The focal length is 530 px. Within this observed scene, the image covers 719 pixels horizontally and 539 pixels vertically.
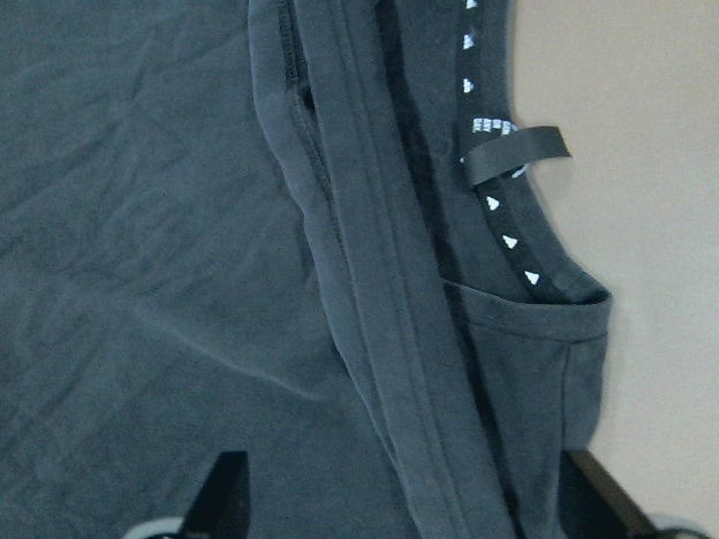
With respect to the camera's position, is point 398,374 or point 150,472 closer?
point 398,374

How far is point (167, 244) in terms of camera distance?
11.19 inches

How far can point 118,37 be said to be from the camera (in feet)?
1.021

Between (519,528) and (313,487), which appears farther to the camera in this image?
(313,487)

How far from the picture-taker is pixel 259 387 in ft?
0.836

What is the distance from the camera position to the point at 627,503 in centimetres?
11.0

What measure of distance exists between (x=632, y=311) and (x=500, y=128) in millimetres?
103

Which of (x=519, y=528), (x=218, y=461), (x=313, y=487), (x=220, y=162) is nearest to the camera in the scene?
(x=218, y=461)

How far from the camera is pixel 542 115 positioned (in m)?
0.259

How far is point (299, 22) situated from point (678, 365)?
238 mm

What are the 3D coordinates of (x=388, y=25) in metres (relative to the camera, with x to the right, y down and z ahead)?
(0.016, -0.130, 0.285)

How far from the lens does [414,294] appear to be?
23.7cm

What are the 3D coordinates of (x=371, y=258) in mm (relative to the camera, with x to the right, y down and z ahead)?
(6, -5, 242)

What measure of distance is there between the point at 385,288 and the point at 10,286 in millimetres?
215

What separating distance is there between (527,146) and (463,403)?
4.85 inches

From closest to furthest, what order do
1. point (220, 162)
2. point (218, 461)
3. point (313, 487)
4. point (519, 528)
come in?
1. point (218, 461)
2. point (519, 528)
3. point (313, 487)
4. point (220, 162)

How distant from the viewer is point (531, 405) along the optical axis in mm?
230

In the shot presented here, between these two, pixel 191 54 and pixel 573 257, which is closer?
pixel 573 257

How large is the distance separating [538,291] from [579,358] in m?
0.034

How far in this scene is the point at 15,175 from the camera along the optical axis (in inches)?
12.13

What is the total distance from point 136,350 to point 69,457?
0.212 ft

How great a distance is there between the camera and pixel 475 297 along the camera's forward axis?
0.798ft

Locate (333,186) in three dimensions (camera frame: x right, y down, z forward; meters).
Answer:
(-0.012, -0.040, 0.253)
